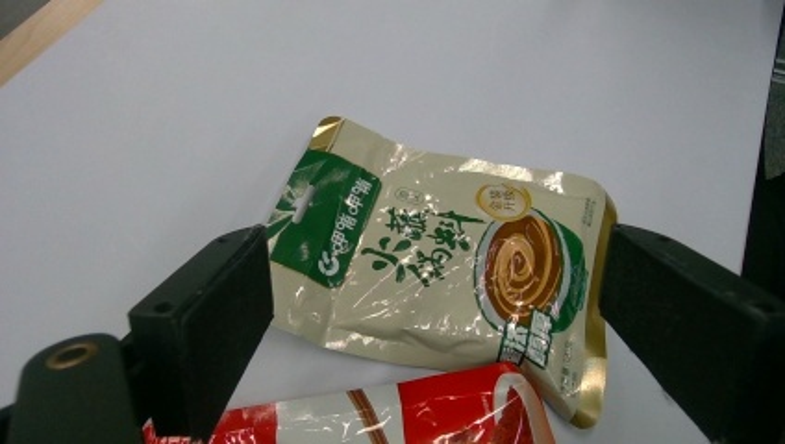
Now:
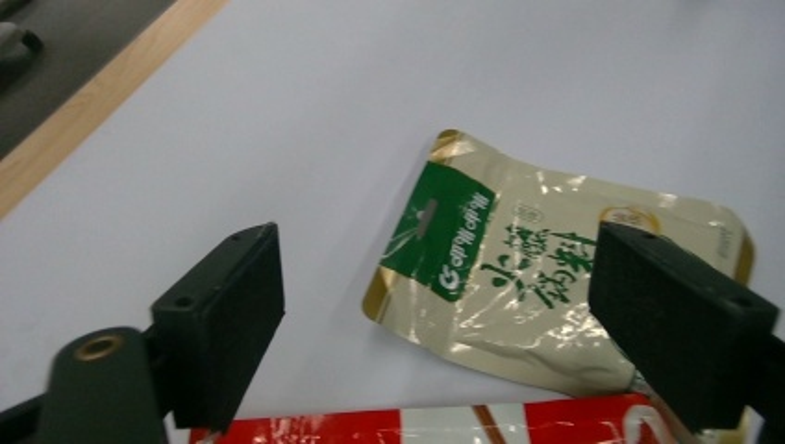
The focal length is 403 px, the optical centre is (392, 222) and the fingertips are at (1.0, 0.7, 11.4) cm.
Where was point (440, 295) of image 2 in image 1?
[319, 282]
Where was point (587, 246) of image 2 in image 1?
[466, 224]
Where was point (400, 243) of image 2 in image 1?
[278, 231]
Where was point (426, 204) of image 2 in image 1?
[305, 191]
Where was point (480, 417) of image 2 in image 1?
[355, 401]
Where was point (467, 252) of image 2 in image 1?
[347, 237]
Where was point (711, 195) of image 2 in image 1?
[579, 167]
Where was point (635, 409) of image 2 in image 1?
[504, 378]
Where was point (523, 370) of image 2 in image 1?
[401, 351]
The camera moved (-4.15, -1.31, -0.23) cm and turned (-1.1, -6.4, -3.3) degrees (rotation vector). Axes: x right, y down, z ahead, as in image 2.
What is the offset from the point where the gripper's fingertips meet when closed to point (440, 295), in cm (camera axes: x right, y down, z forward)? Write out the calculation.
In image 1: (319, 282)
Lens distortion: small
Corrected for the turn = (319, 282) rotated by (1.1, 6.4, 3.3) degrees = (362, 270)
Shift in x = 362 - 440 = -78 px
Pixels from centre = 362 - 392 = -30 px
Depth = (focal length * move right - pixels from centre * move ahead) / shift = (403 * (-4.15) - (-30) * (-0.23)) / (-78) = (-1672.45 - 6.9) / (-78) = -1679.35 / (-78) = 21.5 cm
Right of the camera = (x - centre x) * depth / focal length = (440 - 392) * 21.5 / 403 = 2.6 cm
Down from the camera = (y - centre y) * depth / focal length = (295 - 222) * 21.5 / 403 = 3.9 cm
Offset = (right, down, depth) - fingertips = (2.6, 3.9, 21.5) - (1.0, 0.7, 11.4) = (1.6, 3.2, 10.1) cm
Would closing now pinch that exact spot? no
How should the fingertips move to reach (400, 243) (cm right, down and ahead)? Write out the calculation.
In image 1: (278, 231)
Lens distortion: small
Corrected for the turn = (278, 231) rotated by (1.1, 6.4, 3.3) degrees = (325, 218)
Shift in x = 325 - 400 = -75 px
Pixels from centre = 325 - 392 = -67 px
Depth = (focal length * move right - pixels from centre * move ahead) / shift = (403 * (-4.15) - (-67) * (-0.23)) / (-75) = (-1672.45 - 15.41) / (-75) = -1687.86 / (-75) = 22.5 cm
Right of the camera = (x - centre x) * depth / focal length = (400 - 392) * 22.5 / 403 = 0.4 cm
Down from the camera = (y - centre y) * depth / focal length = (243 - 222) * 22.5 / 403 = 1.2 cm
Offset = (right, down, depth) - fingertips = (0.4, 1.2, 22.5) - (1.0, 0.7, 11.4) = (-0.6, 0.5, 11.1) cm
Would closing now pinch that exact spot? no
